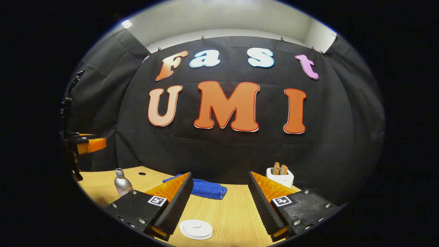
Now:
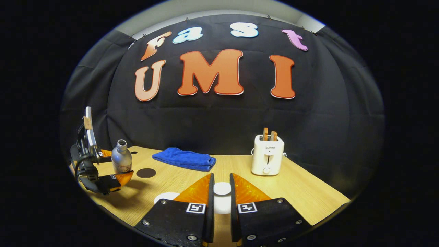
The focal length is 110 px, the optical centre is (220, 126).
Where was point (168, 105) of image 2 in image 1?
[183, 134]
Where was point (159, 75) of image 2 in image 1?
[175, 102]
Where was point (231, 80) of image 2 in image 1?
[248, 117]
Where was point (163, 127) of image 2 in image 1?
[175, 155]
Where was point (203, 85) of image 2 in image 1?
[220, 120]
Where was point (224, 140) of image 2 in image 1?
[236, 171]
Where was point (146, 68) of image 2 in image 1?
[162, 90]
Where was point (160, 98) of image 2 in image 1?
[174, 126]
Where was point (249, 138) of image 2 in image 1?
[260, 170]
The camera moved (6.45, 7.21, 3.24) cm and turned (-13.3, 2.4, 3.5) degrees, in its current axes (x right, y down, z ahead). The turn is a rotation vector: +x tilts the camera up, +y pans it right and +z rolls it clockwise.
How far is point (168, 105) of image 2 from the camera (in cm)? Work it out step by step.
In image 1: (183, 134)
Lens distortion: too large to triangulate
Depth by eye ≈ 66.4 cm
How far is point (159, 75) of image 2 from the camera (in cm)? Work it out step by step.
In image 1: (175, 102)
Lens distortion: too large to triangulate
Depth by eye ≈ 62.1 cm
